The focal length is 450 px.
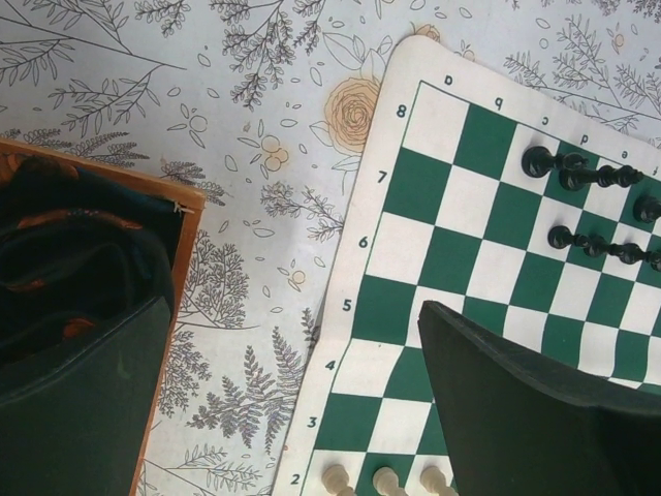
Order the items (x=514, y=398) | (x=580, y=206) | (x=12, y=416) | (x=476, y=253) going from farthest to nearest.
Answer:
(x=580, y=206) > (x=476, y=253) > (x=514, y=398) > (x=12, y=416)

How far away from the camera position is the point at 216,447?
0.791 feet

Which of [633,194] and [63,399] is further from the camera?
[633,194]

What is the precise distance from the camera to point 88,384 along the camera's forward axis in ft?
0.293

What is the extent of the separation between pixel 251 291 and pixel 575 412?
184 mm

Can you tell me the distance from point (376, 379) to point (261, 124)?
16.2 cm

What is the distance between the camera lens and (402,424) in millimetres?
284

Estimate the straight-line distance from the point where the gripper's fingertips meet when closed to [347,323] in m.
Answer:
0.112

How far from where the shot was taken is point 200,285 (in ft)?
0.733

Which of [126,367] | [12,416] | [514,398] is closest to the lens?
[12,416]

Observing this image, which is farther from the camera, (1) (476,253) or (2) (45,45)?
(1) (476,253)

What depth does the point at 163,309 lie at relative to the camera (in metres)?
0.142

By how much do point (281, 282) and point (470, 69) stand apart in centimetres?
16.2

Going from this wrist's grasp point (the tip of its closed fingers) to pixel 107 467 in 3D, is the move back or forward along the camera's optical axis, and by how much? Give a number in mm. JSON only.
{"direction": "back", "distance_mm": 50}

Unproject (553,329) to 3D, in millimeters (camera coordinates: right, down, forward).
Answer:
(155, 57, 318)

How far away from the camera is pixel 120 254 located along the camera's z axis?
0.159 meters

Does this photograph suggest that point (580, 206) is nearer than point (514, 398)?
No

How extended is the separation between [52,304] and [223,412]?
117 millimetres

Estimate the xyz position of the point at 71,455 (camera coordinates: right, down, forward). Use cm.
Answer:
(-5.1, 4.1, 8.3)

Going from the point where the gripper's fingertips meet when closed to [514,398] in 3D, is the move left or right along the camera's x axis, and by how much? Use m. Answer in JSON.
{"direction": "right", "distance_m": 0.047}

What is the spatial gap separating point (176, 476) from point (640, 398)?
0.764 ft

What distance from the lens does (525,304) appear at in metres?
0.305

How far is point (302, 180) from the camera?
234mm

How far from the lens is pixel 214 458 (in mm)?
242

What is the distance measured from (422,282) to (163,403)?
16.2cm

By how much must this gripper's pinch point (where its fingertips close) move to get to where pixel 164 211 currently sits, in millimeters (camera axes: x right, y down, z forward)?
(-50, -34, 15)

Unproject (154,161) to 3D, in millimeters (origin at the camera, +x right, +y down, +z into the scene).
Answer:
(-83, -41, 205)
